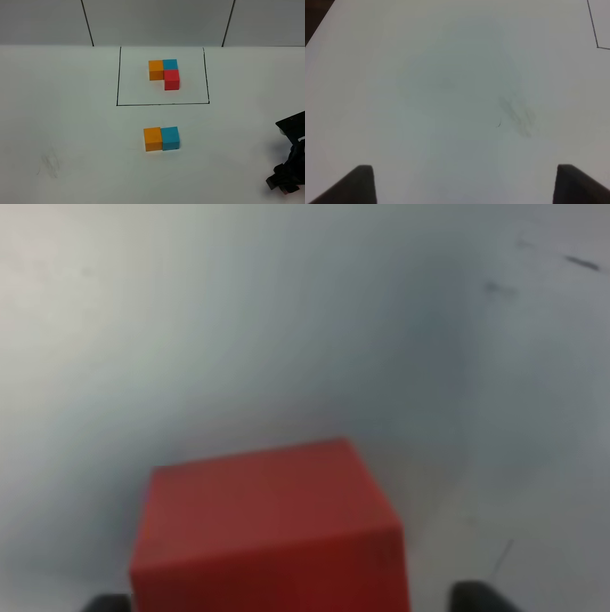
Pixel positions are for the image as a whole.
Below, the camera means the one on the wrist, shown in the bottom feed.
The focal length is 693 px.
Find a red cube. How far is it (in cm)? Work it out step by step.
Location: (271, 566)
Edges: (137, 603), (406, 577)
Apparent span = √((406 − 137)² + (603 − 577)²) = 270 px
True span ≈ 3.9 cm
Depth = focal length × true span / apparent span = 693 × 3.9 / 270 = 10.0 cm
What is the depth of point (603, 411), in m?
0.138
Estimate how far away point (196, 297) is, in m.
0.124
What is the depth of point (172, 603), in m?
0.099
